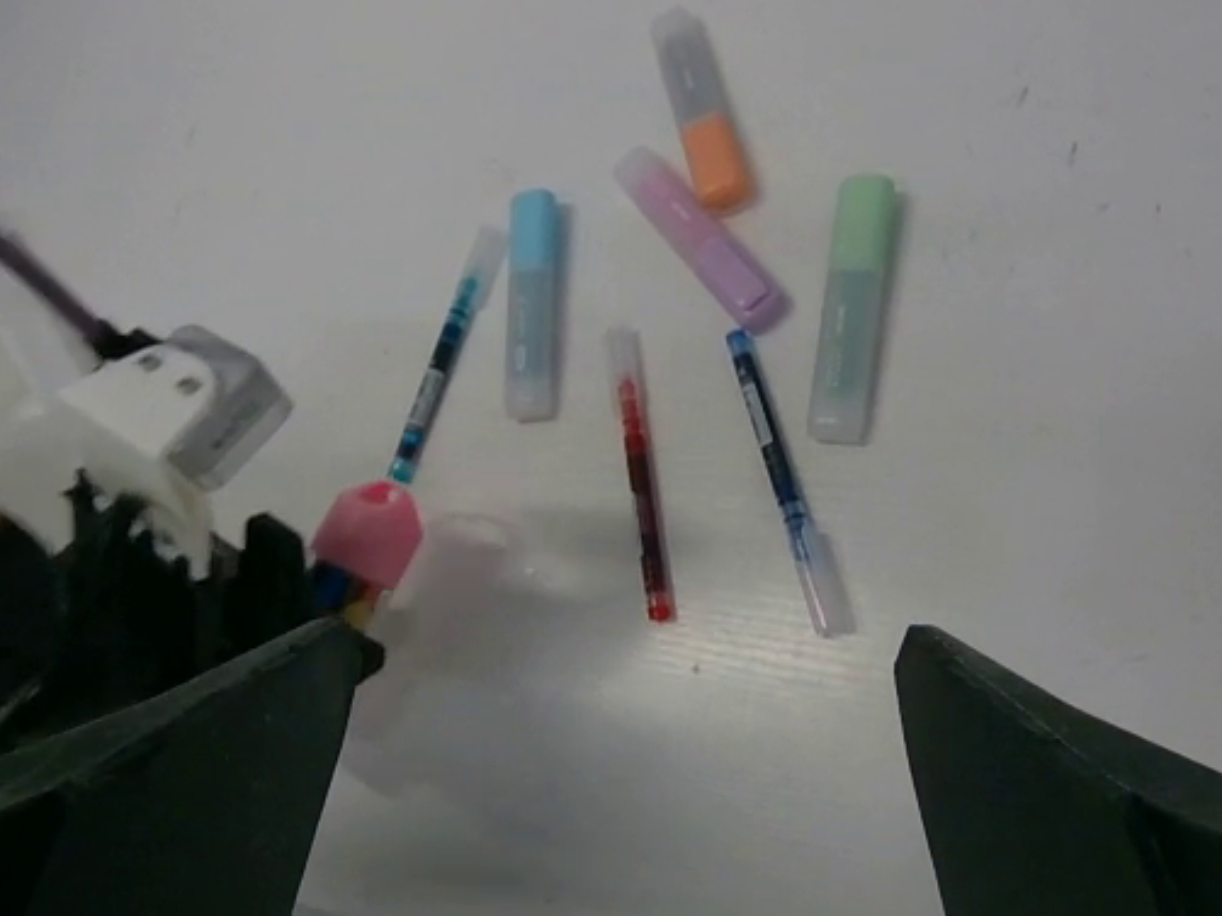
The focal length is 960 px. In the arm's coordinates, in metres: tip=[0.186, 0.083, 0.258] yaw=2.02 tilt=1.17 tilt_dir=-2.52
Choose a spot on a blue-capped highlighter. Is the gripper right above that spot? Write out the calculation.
Blue-capped highlighter: at (535, 215)
Going straight down, the gripper lands at: (894, 728)
Offset right in the image ~ -0.156 m
Offset up in the image ~ 0.250 m
Image right, in the arm's axes = (cos(yaw), sin(yaw)) = (cos(2.02), sin(2.02)) = (-0.434, 0.901)
Image up, in the arm's axes = (-sin(yaw), cos(yaw)) = (-0.901, -0.434)
Move = offset right * image right + offset up * image up = -0.156 * (-0.434, 0.901) + 0.250 * (-0.901, -0.434) = (-0.158, -0.249) m
New position = tip + move = (0.186, 0.083) + (-0.158, -0.249) = (0.028, -0.166) m
Length of the move = sqrt((-0.158)**2 + (-0.249)**2) = 0.295 m
Lined up (within 0.02 m)? 0.295 >= 0.02, so no
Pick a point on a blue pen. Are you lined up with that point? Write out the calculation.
Blue pen: at (827, 603)
Going straight down, the gripper lands at: (894, 728)
Offset right in the image ~ -0.024 m
Offset up in the image ~ 0.049 m
Image right, in the arm's axes = (cos(yaw), sin(yaw)) = (cos(2.02), sin(2.02)) = (-0.434, 0.901)
Image up, in the arm's axes = (-sin(yaw), cos(yaw)) = (-0.901, -0.434)
Move = offset right * image right + offset up * image up = -0.024 * (-0.434, 0.901) + 0.049 * (-0.901, -0.434) = (-0.034, -0.043) m
New position = tip + move = (0.186, 0.083) + (-0.034, -0.043) = (0.152, 0.040) m
Length of the move = sqrt((-0.034)**2 + (-0.043)**2) = 0.055 m
Lined up (within 0.02 m)? 0.055 >= 0.02, so no
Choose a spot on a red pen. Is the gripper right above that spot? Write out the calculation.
Red pen: at (623, 336)
Going straight down, the gripper lands at: (894, 728)
Offset right in the image ~ -0.114 m
Offset up in the image ~ 0.183 m
Image right, in the arm's axes = (cos(yaw), sin(yaw)) = (cos(2.02), sin(2.02)) = (-0.434, 0.901)
Image up, in the arm's axes = (-sin(yaw), cos(yaw)) = (-0.901, -0.434)
Move = offset right * image right + offset up * image up = -0.114 * (-0.434, 0.901) + 0.183 * (-0.901, -0.434) = (-0.115, -0.182) m
New position = tip + move = (0.186, 0.083) + (-0.115, -0.182) = (0.071, -0.099) m
Length of the move = sqrt((-0.115)**2 + (-0.182)**2) = 0.215 m
Lined up (within 0.02 m)? 0.215 >= 0.02, so no
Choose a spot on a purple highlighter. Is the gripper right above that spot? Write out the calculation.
Purple highlighter: at (720, 261)
Going straight down, the gripper lands at: (894, 728)
Offset right in the image ~ -0.062 m
Offset up in the image ~ 0.206 m
Image right, in the arm's axes = (cos(yaw), sin(yaw)) = (cos(2.02), sin(2.02)) = (-0.434, 0.901)
Image up, in the arm's axes = (-sin(yaw), cos(yaw)) = (-0.901, -0.434)
Move = offset right * image right + offset up * image up = -0.062 * (-0.434, 0.901) + 0.206 * (-0.901, -0.434) = (-0.159, -0.145) m
New position = tip + move = (0.186, 0.083) + (-0.159, -0.145) = (0.027, -0.062) m
Length of the move = sqrt((-0.159)**2 + (-0.145)**2) = 0.215 m
Lined up (within 0.02 m)? 0.215 >= 0.02, so no
